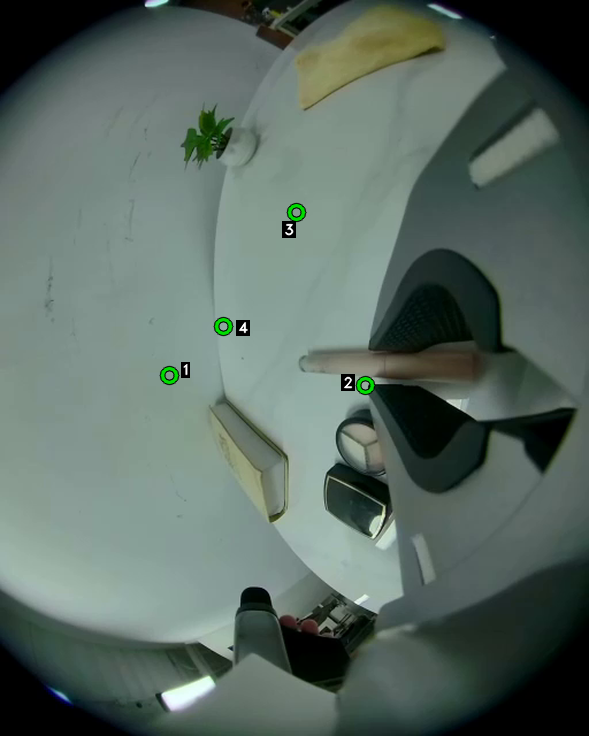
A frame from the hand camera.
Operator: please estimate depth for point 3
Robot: ~0.138 meters.
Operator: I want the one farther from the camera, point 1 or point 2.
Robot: Point 1.
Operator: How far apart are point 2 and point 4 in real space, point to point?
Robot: ~0.280 meters.
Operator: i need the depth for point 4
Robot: ~0.318 meters.
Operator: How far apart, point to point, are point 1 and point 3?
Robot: ~0.342 meters.
